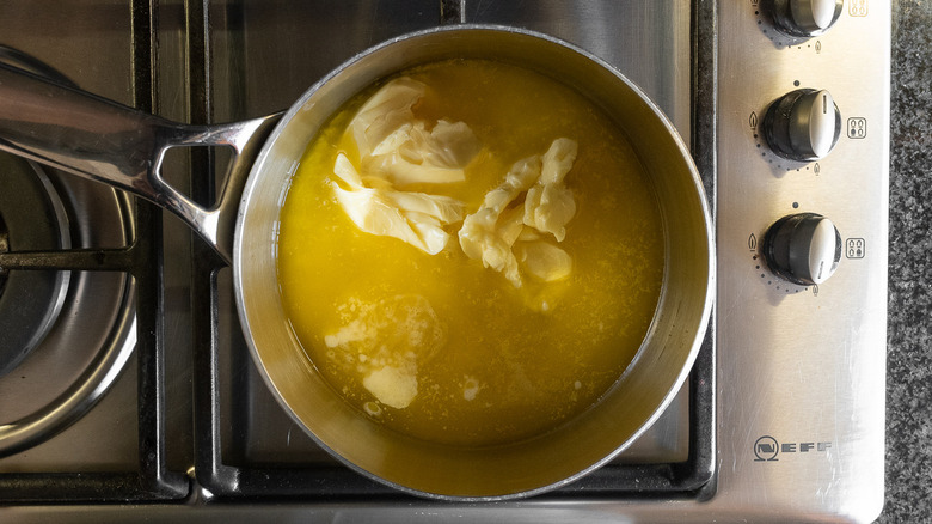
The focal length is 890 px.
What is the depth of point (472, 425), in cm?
45.3
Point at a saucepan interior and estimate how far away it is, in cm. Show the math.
Position in the image: (541, 449)
Opposite edges: (244, 323), (710, 248)
Size in the image = √((710 − 244)² + (323 − 248)²) = 472 px
Actual size ≈ 22.8 cm
Depth = focal length × actual size ÷ size in the image = 890 × 22.8 ÷ 472 = 43.0 cm
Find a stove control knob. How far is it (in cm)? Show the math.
Position in the image: (803, 248)
Opposite edges: (764, 243), (840, 253)
Size in the image = √((840 − 764)² + (253 − 243)²) = 77 px
Actual size ≈ 3.6 cm
Depth = focal length × actual size ÷ size in the image = 890 × 3.6 ÷ 77 = 41.6 cm
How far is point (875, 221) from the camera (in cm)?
44.0
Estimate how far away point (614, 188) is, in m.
0.453
